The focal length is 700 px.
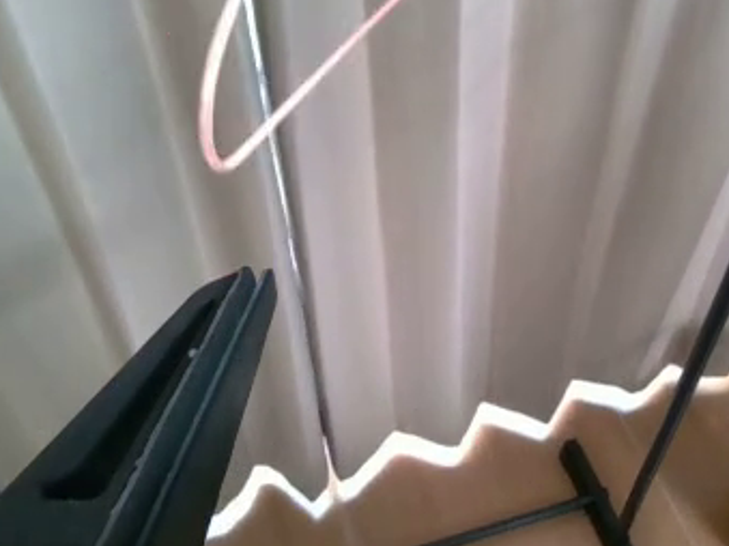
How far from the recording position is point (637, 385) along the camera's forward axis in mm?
1329

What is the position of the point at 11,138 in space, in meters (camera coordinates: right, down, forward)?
(-0.330, -0.126, 0.734)

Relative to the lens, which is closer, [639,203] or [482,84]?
[482,84]

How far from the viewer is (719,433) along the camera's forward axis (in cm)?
129.7

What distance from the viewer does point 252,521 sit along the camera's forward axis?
1240mm

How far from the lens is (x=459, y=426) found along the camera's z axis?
123.3 centimetres

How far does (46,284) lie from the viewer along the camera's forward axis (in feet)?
2.81

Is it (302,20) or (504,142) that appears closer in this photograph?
(302,20)

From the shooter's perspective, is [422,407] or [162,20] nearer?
[162,20]

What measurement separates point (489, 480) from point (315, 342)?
0.50 meters

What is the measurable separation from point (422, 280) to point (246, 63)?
40.8cm

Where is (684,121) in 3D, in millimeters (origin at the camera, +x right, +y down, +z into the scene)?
(435, -208, 917)

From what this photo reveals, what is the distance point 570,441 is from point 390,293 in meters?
0.52

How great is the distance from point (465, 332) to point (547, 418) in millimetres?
357

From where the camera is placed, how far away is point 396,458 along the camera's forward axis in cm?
131.1

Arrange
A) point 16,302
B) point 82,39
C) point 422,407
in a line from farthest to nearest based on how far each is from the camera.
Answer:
1. point 422,407
2. point 16,302
3. point 82,39

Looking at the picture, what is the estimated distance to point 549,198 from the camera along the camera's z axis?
952 mm

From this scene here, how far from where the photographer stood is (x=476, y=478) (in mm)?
1265

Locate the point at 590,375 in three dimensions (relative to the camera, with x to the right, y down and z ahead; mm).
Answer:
(444, 200, 1331)

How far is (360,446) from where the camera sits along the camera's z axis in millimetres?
1226

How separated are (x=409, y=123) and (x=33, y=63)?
0.37 m

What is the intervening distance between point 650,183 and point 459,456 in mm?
619

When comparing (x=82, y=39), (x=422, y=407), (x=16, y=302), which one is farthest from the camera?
(x=422, y=407)
